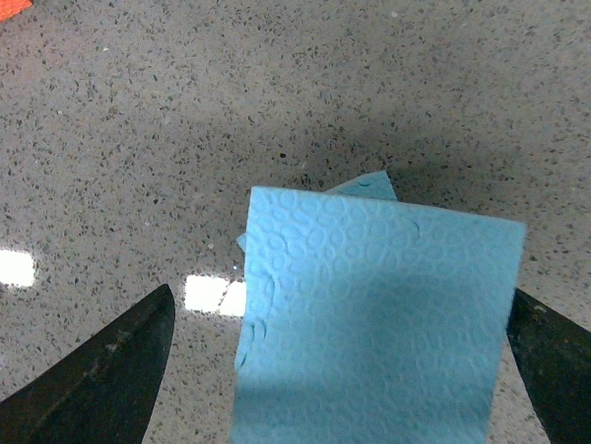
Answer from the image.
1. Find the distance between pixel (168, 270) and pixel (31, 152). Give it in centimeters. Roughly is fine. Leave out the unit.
10
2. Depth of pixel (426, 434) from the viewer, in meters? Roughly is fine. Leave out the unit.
0.08
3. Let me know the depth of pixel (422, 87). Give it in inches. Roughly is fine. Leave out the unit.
8
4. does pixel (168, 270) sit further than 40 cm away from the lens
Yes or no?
no
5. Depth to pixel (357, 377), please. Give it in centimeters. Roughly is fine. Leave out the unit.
8
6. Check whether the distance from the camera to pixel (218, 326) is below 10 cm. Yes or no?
no
